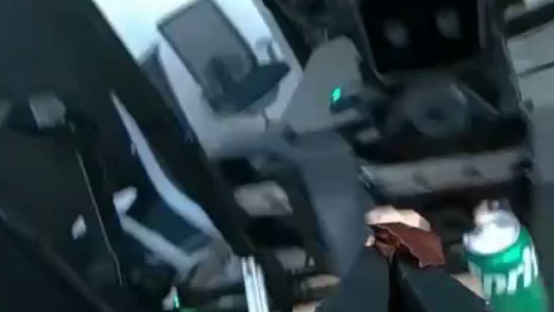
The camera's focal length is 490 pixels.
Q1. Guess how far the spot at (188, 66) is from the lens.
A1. 323.0 cm.

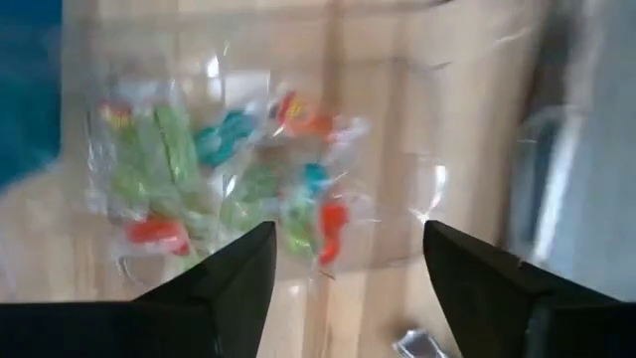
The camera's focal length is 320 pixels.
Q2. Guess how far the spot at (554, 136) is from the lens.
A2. 22.2 cm.

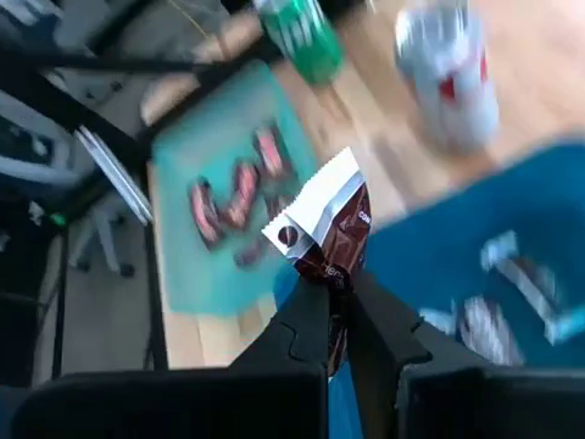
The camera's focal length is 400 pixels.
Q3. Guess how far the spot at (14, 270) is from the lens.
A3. 217.4 cm.

